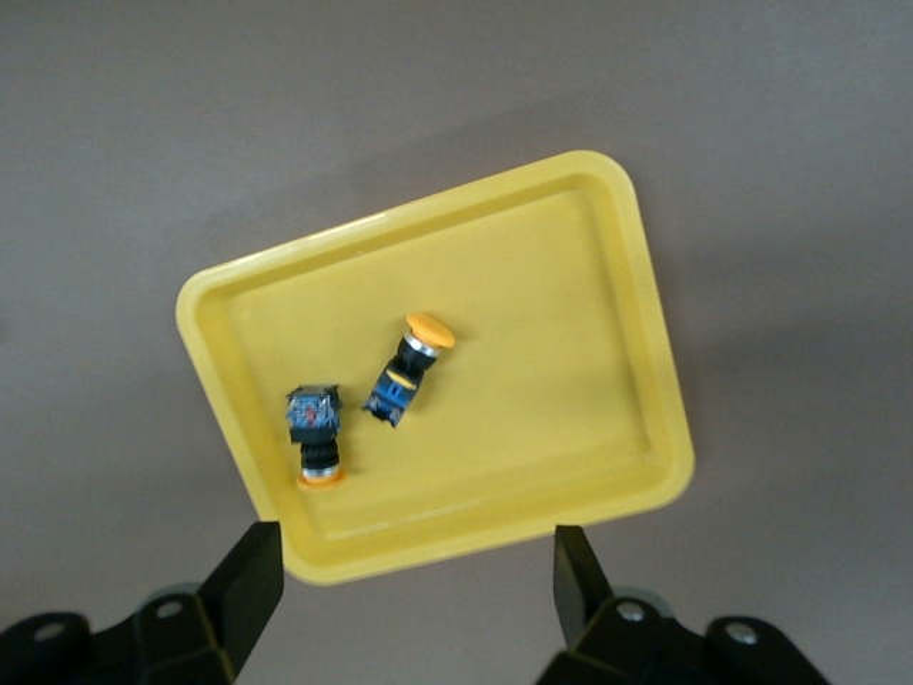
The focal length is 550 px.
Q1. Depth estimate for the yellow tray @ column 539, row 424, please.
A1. The depth is 16.9 inches.

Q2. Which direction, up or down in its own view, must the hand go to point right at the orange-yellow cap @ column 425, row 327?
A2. Go up.

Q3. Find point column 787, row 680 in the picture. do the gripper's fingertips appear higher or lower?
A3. In the picture, the gripper's fingertips appear higher than point column 787, row 680.

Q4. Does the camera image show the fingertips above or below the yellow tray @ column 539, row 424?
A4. The fingertips appear below the yellow tray @ column 539, row 424 in the camera image.

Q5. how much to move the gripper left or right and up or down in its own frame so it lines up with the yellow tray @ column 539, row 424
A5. The gripper should go 3.0 inches right and 1.3 inches down.

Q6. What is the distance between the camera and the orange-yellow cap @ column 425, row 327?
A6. Depth: 15.1 inches.

